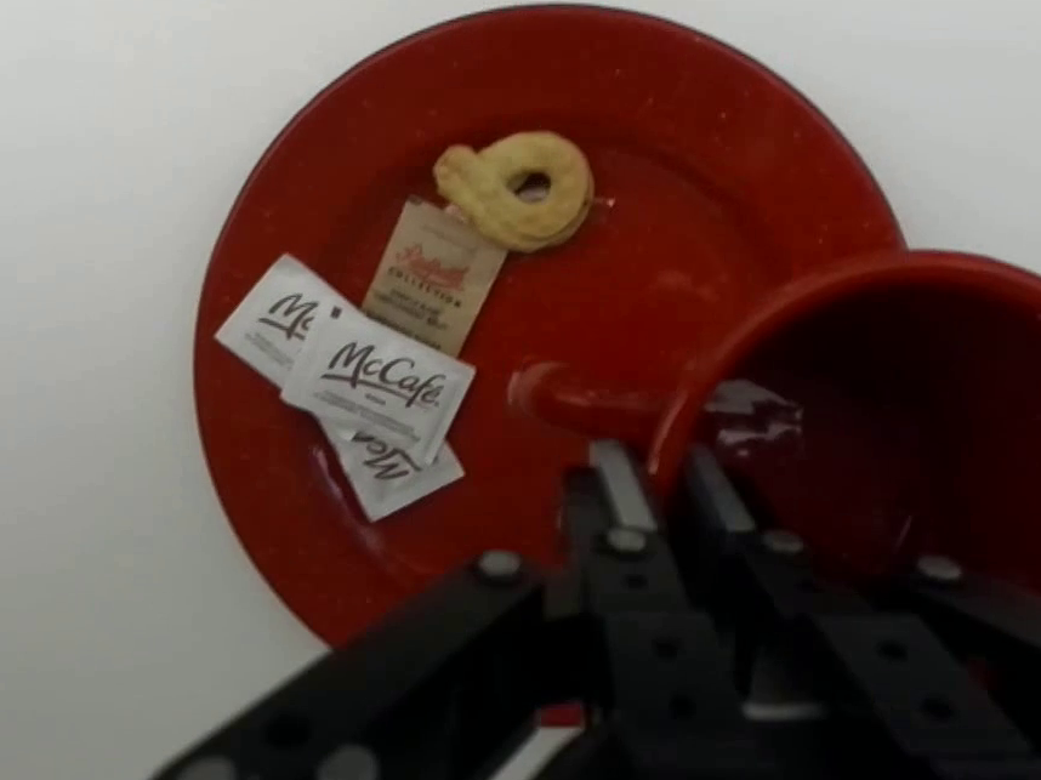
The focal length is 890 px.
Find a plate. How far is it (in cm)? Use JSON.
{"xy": [739, 198], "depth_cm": 30.2}
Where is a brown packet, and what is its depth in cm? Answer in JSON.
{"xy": [437, 273], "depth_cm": 32.9}
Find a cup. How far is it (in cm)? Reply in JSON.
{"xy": [927, 404], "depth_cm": 20.0}
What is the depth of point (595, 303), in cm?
32.5
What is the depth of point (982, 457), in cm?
19.0
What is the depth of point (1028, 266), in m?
0.306
